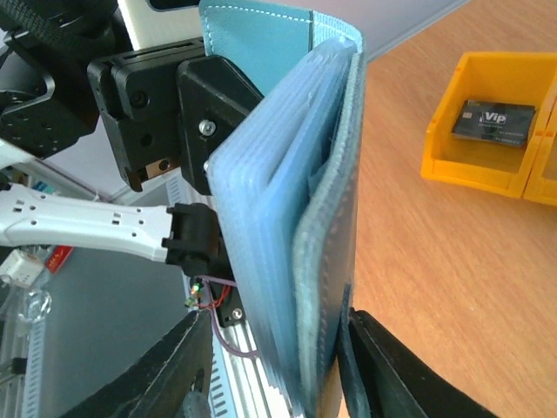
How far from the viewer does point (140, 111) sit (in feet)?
0.462

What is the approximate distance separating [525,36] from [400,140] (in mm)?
252

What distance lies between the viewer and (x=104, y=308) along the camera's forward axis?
0.642 metres

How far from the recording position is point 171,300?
22.96 inches

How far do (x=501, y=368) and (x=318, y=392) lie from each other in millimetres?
394

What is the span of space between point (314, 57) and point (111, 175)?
76.2 cm

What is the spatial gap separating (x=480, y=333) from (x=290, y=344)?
407mm

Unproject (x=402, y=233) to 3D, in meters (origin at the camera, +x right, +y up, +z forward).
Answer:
(0.175, -0.038, 0.473)

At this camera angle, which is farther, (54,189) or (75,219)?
(54,189)

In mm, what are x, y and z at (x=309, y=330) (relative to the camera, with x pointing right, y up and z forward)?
(6, -23, 64)

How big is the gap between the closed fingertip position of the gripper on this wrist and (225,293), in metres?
0.447

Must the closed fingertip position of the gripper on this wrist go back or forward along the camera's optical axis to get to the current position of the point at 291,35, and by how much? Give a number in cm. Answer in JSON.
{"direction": "forward", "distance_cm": 2.5}

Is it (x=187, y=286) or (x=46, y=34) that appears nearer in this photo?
(x=46, y=34)

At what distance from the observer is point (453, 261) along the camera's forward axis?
430mm

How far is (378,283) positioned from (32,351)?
2.231 feet

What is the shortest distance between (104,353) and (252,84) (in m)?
0.618

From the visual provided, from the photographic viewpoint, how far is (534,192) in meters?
0.387

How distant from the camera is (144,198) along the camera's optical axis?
74.1 centimetres

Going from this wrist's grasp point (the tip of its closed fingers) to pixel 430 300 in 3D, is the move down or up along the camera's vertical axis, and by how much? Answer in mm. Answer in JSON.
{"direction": "down", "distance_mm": 83}

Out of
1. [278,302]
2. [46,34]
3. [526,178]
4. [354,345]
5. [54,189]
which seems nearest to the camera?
[278,302]

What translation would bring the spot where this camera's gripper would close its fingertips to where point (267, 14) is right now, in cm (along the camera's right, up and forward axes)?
(-0.4, 10.2, 2.5)

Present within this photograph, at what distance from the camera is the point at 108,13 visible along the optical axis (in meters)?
0.177

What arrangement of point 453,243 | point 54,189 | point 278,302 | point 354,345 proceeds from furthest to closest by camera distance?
point 54,189 → point 453,243 → point 354,345 → point 278,302

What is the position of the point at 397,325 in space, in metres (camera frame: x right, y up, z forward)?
(0.151, -0.148, 0.425)

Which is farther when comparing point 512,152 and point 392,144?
point 392,144

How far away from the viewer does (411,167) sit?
513 millimetres

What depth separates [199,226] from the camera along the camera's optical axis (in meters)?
0.453
